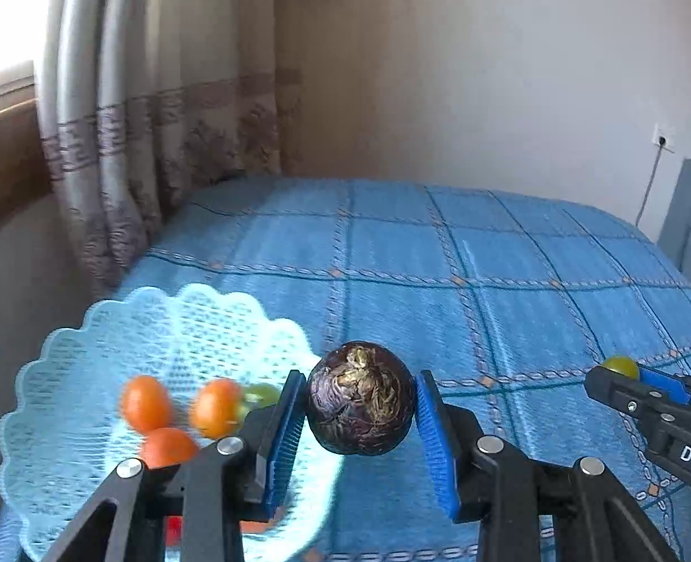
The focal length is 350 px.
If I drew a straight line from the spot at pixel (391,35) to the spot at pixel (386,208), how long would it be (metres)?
approx. 0.829 m

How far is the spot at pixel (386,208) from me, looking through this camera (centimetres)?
approx. 47.1 cm

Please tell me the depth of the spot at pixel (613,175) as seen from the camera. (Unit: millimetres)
approx. 1056 mm

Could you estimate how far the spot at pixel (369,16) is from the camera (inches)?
approx. 34.5 in

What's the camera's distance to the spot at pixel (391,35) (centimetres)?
approx. 91.1 cm

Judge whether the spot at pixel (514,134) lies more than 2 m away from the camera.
no

